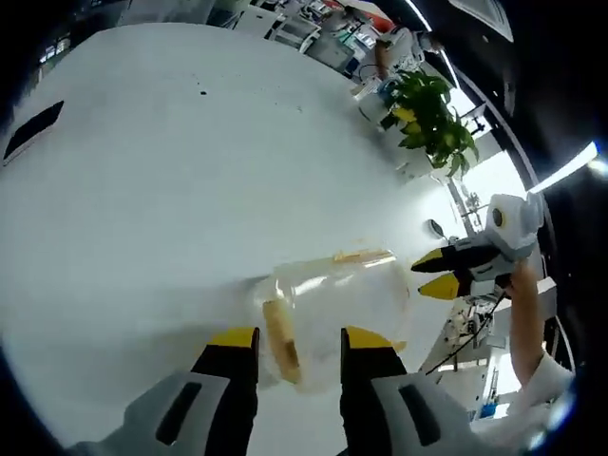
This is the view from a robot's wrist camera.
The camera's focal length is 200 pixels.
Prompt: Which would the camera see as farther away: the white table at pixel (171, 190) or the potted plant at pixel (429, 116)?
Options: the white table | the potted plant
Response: the potted plant

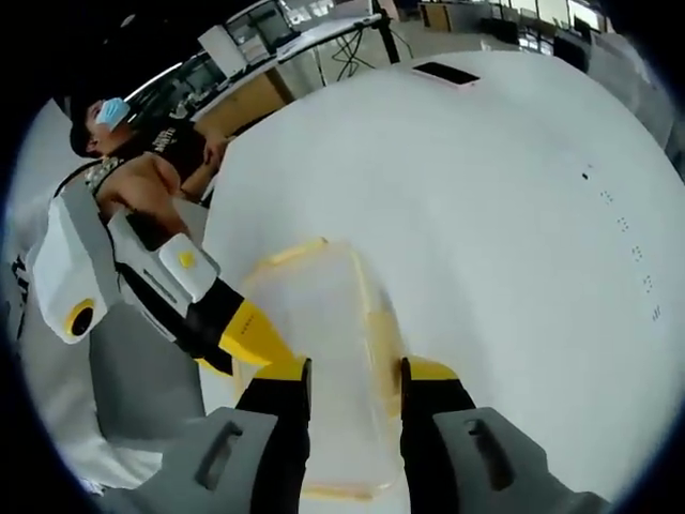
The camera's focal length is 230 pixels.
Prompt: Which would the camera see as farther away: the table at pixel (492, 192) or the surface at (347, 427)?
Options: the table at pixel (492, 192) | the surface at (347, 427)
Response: the table at pixel (492, 192)

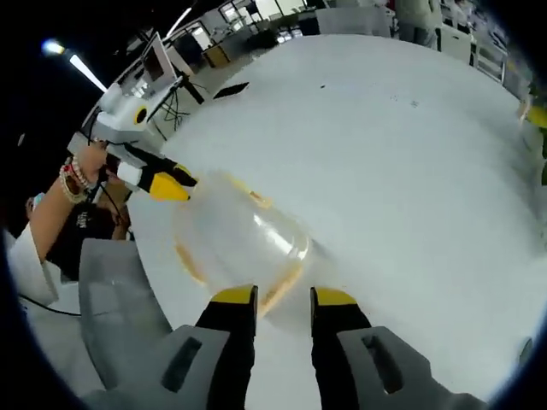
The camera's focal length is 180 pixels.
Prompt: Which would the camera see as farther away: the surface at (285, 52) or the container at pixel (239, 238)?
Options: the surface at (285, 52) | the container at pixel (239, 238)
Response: the surface at (285, 52)

